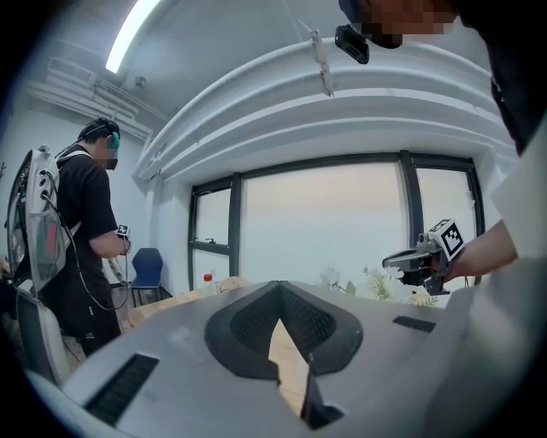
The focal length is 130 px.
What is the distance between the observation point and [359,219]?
93.3cm

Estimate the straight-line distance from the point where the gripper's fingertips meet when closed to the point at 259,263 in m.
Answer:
1.221

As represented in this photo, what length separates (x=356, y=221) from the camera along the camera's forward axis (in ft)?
3.082

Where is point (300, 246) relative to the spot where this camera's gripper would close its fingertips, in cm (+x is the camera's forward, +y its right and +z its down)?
(99.4, 20.7, 19.4)

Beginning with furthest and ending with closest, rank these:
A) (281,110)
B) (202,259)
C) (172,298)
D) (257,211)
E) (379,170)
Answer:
1. (202,259)
2. (257,211)
3. (379,170)
4. (281,110)
5. (172,298)

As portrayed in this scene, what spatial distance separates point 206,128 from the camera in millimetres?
897

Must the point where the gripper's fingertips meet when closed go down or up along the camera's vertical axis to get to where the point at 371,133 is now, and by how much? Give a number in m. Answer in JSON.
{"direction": "up", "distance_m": 0.634}

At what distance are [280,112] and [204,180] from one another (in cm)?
129.7

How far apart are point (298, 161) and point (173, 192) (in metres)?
1.722

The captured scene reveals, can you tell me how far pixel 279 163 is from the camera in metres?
1.191

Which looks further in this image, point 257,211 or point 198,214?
point 198,214

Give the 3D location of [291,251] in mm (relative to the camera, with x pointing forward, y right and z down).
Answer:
(1132, 136, 292)

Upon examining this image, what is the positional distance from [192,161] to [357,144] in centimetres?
178.4

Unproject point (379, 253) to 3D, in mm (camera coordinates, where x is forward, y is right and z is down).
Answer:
(841, 811, 277)

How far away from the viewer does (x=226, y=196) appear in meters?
1.504

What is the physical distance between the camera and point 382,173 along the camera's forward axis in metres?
0.883

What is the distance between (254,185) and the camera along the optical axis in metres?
1.374

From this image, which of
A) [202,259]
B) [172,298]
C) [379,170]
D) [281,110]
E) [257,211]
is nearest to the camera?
[172,298]

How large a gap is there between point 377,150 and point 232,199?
1.465 metres

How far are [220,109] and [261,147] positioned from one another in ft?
1.436

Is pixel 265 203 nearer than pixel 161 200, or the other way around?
pixel 265 203

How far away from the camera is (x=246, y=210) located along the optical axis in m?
1.380

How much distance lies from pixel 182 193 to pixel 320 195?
1.808 meters

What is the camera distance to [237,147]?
3.627ft

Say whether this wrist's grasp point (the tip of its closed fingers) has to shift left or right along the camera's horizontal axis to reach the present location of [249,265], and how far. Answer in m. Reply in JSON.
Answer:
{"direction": "left", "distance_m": 0.288}

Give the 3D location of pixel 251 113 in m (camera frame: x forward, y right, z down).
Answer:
(0.783, -0.176, -0.769)

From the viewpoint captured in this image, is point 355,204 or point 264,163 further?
point 264,163
